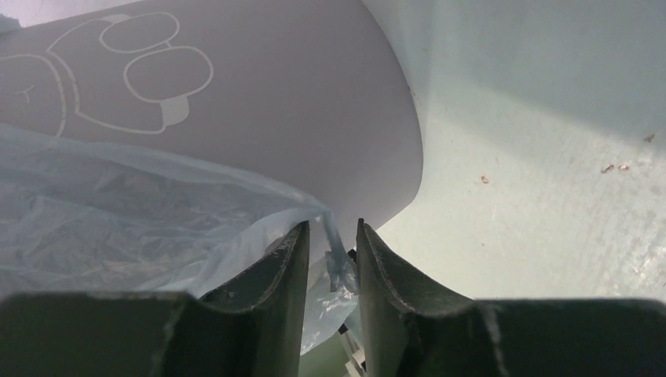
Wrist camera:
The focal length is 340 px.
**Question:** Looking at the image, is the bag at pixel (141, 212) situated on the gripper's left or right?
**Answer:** left

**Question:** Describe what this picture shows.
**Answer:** Dark gripper fingers are at a thin, translucent plastic bag beside a grey rounded object with light line markings, on a pale surface with small brown specks.

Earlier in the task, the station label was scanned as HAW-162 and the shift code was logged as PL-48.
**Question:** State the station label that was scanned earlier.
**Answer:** The station label was HAW-162.

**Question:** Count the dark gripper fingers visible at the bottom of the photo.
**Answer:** Two

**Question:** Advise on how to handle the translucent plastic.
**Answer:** Pinch it firmly and lift slowly to avoid tearing.

